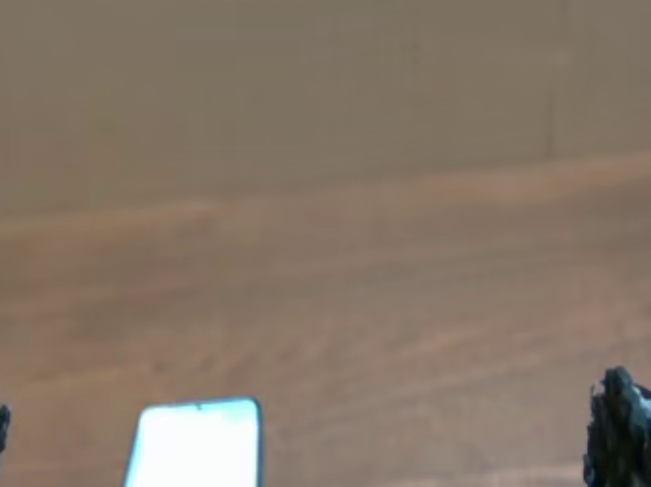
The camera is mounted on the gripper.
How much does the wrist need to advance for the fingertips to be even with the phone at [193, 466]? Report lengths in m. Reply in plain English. Along the tool axis, the phone at [193, 466] sits beyond the tool tip by 0.175 metres.
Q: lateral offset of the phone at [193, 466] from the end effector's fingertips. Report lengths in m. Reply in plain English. With respect to the gripper tips, the lateral displacement of the phone at [193, 466] is 0.060 metres left.
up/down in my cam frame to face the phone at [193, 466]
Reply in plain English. From the wrist cam's viewpoint, getting the tool on the phone at [193, 466] means going down.
